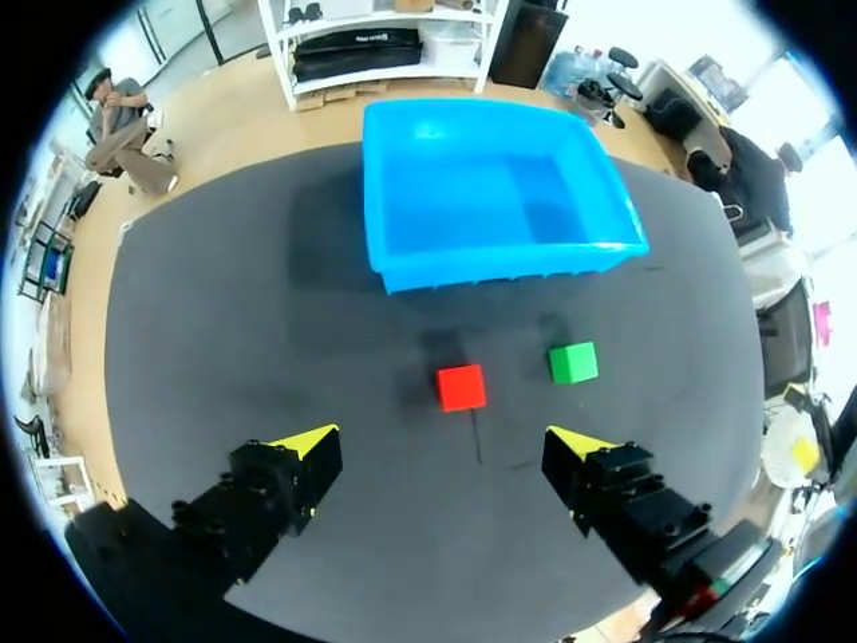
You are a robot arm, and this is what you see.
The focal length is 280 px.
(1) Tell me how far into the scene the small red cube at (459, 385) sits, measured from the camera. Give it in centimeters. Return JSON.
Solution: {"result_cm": 19.1}
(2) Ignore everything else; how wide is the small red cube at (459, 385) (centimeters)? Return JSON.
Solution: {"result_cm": 3.1}
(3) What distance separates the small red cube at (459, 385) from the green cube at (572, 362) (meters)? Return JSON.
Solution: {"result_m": 0.092}
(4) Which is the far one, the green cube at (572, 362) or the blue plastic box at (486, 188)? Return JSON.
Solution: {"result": "blue plastic box"}
